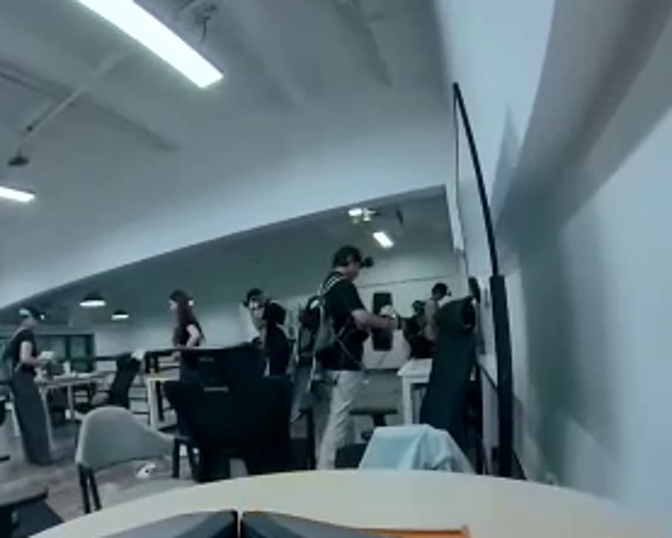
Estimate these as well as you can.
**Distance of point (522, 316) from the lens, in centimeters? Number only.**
215.6

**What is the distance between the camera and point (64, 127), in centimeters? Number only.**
315.0

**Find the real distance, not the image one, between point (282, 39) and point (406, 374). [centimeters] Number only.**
258.4

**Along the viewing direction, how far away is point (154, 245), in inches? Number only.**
151.6

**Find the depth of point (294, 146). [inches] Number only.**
136.3

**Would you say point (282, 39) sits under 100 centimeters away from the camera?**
No

